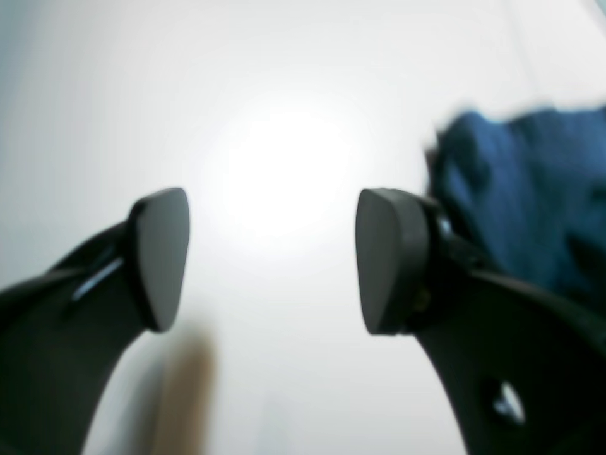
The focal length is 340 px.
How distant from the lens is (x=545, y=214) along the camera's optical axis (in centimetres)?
29.2

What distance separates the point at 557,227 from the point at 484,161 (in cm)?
8.5

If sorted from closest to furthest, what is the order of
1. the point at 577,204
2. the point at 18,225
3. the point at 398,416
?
the point at 18,225
the point at 398,416
the point at 577,204

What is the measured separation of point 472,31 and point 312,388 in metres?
0.38

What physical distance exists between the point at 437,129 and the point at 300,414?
0.25 m

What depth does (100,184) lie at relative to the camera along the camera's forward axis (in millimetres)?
176

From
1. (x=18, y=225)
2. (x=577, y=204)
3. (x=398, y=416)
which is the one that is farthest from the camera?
(x=577, y=204)

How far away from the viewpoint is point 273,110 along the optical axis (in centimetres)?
23.8

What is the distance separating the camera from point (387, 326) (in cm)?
9.1

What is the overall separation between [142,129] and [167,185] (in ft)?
0.12

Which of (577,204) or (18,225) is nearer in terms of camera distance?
(18,225)

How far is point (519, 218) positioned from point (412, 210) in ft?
0.81

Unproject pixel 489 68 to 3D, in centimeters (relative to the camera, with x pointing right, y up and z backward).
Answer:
(18.6, 16.0, -36.0)

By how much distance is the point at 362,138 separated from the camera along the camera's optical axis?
266mm

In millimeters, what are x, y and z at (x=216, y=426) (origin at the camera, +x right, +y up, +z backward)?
(-44, -100, -168)

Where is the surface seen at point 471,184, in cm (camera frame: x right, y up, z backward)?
(12.7, 3.3, -27.1)

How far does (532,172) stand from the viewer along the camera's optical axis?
11.83 inches

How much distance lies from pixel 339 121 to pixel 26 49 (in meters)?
0.20

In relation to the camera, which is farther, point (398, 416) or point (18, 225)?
point (398, 416)

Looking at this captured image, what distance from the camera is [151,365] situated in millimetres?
163

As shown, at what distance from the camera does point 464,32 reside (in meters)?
0.36

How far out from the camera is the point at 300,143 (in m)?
0.24

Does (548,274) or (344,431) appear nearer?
(344,431)
